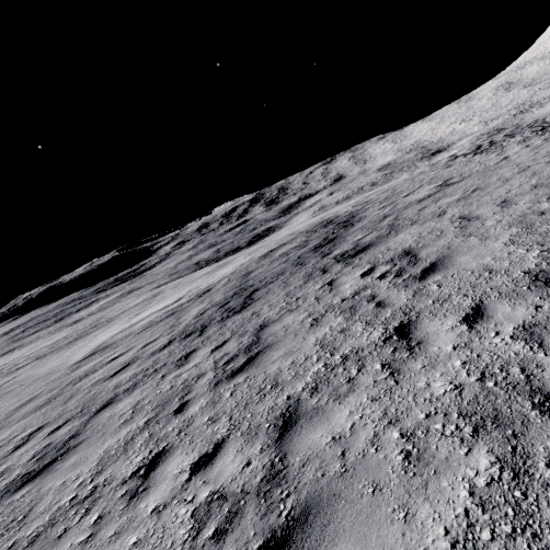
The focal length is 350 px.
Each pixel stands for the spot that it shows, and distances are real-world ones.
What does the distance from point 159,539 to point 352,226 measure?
14563mm

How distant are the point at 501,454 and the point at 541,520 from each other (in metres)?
0.58

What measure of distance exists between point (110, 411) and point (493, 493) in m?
7.71

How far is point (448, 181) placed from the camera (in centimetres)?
1639

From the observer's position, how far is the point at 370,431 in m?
3.66

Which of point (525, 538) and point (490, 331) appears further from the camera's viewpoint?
point (490, 331)

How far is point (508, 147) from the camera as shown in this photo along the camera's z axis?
18.2 metres

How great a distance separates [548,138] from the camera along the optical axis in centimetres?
1523

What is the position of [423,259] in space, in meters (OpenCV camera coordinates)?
(3.41, -0.35, 7.76)

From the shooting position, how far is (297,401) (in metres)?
4.84

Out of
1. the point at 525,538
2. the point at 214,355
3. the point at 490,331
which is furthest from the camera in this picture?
the point at 214,355

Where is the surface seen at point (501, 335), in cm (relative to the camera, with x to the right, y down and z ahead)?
(278, 75, 407)

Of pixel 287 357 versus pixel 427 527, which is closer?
pixel 427 527

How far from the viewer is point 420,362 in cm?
435

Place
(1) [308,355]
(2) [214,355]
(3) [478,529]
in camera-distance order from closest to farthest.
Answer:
(3) [478,529] < (1) [308,355] < (2) [214,355]

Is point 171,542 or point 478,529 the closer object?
point 478,529

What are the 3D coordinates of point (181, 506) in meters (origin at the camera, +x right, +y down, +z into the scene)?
(-1.04, 2.62, 4.00)

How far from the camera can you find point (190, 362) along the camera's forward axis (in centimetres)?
859

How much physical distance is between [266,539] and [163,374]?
6152mm

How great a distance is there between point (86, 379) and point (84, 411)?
3.21 meters

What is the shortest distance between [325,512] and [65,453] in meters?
6.08

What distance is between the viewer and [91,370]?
1243cm

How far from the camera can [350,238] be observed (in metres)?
13.8
